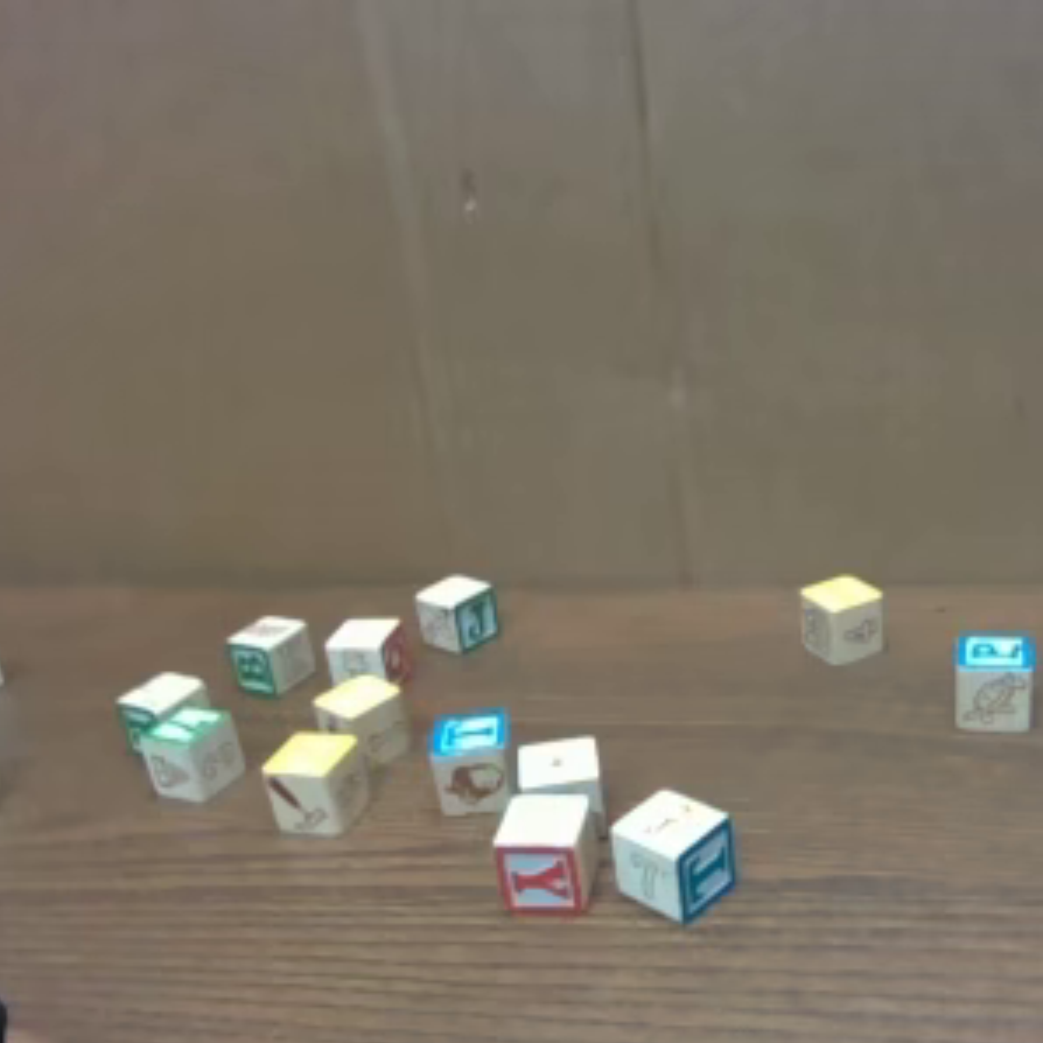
(1) Let's figure out how wide the Y-printed cube at 673,834 is.
Solution: 5 cm
(2) Compute the norm of the vector from the green-faced cube at 456,607 to the Y-printed cube at 673,834.
Solution: 25 cm
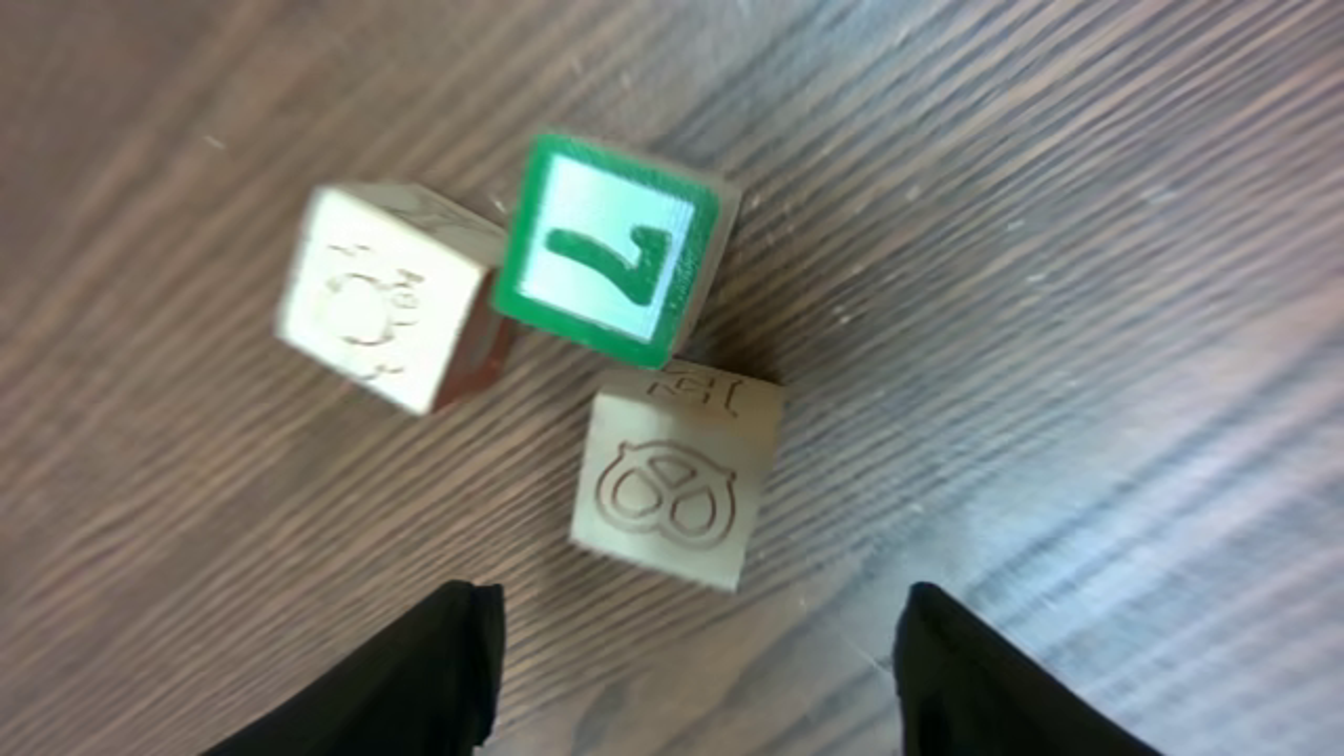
(3) Let's figure out how wide the bug-printed block at 683,427 is.
Solution: 3 cm
(4) Compute the norm of the vector from the bug-printed block at 683,427 to the lettered block at 389,316.
Solution: 5 cm
